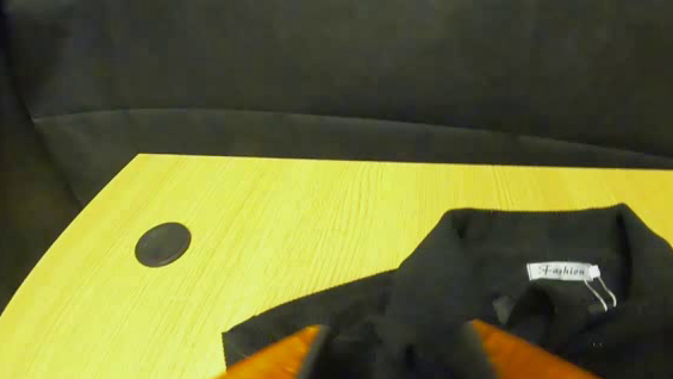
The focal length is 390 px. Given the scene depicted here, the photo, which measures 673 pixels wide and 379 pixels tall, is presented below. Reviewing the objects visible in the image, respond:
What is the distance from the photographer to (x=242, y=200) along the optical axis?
0.295 metres

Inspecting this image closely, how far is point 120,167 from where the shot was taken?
0.587 meters

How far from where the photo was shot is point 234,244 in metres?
0.255

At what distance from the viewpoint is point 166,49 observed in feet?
1.490

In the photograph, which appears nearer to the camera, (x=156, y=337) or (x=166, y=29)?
(x=156, y=337)

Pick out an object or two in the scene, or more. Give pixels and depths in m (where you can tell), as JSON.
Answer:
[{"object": "white label", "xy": [564, 272]}, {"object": "yellow wooden table", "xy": [254, 210], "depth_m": 0.285}]

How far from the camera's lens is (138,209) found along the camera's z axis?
30.0 centimetres

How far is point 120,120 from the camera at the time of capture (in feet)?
1.748

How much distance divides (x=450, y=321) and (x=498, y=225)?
95 mm

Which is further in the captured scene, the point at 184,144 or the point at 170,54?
the point at 184,144

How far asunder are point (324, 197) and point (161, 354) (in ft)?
0.574

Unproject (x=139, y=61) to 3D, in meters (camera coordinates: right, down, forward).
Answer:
(-0.296, -0.202, 0.471)

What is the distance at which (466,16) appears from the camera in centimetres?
34.1

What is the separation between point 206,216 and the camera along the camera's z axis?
0.929ft

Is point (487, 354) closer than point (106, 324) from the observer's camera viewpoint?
Yes

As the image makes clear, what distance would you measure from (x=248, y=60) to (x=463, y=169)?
308 mm

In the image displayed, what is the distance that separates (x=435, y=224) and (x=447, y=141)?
0.221 metres

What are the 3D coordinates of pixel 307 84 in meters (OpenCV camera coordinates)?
(-0.037, -0.144, 0.441)
